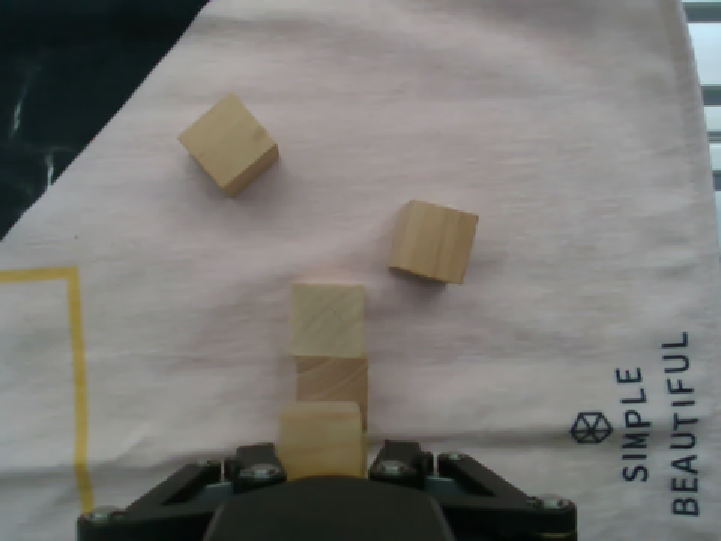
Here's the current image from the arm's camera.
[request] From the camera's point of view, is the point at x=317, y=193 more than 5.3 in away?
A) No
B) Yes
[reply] B
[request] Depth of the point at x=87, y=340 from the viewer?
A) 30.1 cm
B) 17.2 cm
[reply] A
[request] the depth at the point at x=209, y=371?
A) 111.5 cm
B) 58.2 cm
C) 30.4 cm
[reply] C
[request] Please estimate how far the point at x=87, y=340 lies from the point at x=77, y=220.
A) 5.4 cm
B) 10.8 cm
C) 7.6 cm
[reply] A
